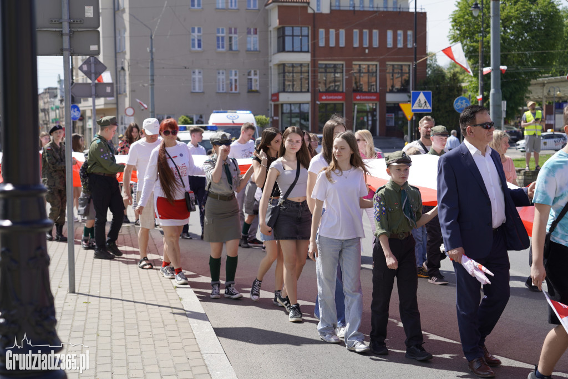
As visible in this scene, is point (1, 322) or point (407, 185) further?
point (407, 185)

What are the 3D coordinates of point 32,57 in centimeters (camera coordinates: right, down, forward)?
(-125, -66, 327)

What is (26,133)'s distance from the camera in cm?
323

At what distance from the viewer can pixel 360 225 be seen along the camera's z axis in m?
6.02

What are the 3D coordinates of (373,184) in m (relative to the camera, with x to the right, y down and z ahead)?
(1.14, -0.06, 8.41)

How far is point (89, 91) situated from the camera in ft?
41.7

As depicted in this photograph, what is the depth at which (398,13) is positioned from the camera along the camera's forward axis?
6362 centimetres

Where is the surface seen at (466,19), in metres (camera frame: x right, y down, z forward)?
(14.98, -13.93, 54.00)

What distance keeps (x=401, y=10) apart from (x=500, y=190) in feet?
203

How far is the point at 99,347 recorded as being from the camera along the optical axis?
216 inches

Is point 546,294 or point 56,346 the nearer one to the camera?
point 56,346

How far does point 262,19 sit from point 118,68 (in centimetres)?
1402

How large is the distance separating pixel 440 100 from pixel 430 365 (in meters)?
58.6

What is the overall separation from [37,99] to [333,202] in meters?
3.21

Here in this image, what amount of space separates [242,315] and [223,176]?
163 centimetres

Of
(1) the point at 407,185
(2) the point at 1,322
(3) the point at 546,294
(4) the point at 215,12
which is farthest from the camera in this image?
(4) the point at 215,12

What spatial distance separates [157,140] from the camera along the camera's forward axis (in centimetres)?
1001

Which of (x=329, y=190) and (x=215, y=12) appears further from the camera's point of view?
(x=215, y=12)

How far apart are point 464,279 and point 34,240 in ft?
11.0

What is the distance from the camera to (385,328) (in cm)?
575

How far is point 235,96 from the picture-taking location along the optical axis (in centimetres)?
6088

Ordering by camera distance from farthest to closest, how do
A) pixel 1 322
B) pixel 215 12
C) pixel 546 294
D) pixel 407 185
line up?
pixel 215 12, pixel 407 185, pixel 546 294, pixel 1 322

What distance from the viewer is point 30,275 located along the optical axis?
10.5ft
